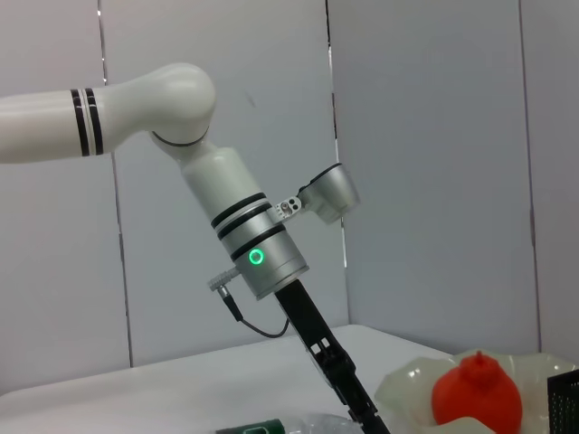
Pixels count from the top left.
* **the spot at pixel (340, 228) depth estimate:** 105.0 cm
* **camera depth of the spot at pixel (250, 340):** 96.9 cm
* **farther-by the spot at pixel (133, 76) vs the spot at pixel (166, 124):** 41.7 cm
